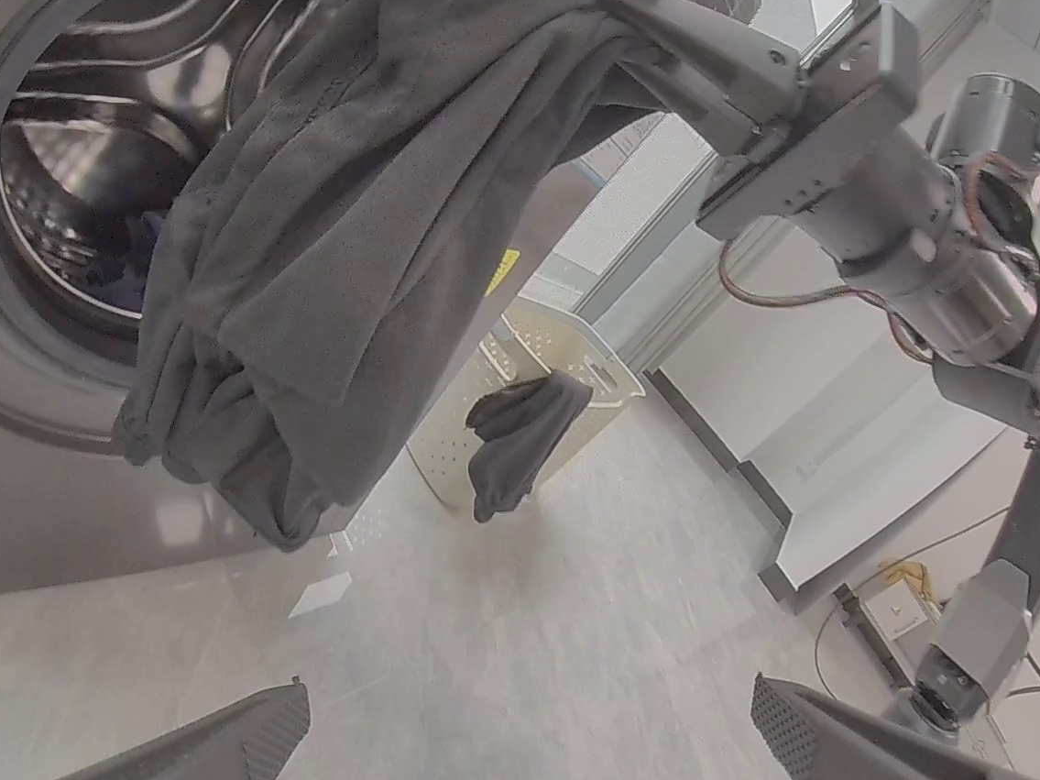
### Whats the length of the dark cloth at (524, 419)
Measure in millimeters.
around 219 mm

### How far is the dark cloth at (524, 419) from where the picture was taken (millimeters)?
About 723 mm from the camera.

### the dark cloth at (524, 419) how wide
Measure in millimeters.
144 mm wide.

